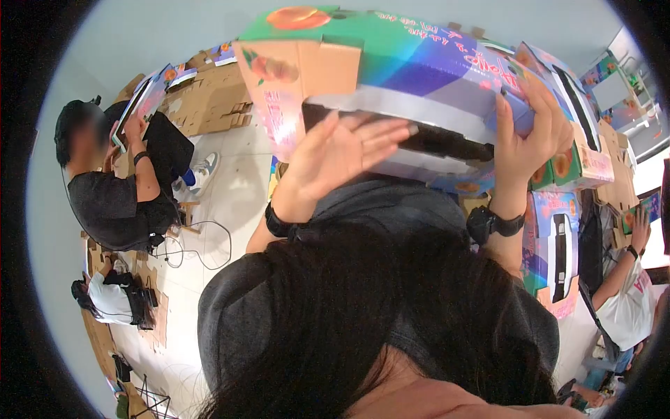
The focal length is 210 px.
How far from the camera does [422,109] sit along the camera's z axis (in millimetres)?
209

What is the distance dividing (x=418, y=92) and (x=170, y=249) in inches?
55.83

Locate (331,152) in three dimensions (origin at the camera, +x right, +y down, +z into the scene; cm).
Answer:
(-2.6, -6.7, 25.4)

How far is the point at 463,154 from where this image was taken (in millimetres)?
278

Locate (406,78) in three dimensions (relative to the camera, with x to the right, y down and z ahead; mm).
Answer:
(51, -121, 169)

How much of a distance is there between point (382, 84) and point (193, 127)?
57.75 inches

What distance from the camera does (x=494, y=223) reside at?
0.265 metres

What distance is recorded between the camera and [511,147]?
0.178 meters

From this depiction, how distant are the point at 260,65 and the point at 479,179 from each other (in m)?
0.360

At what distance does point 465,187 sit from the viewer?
13.56 inches

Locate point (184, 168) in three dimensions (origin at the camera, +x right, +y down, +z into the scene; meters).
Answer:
(-0.874, -0.205, 0.851)

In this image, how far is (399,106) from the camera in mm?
211

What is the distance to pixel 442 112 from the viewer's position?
205 mm

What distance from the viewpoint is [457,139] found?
0.845ft

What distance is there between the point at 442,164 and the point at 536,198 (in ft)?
1.255

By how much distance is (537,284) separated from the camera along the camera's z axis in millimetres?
384

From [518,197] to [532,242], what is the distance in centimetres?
35.2
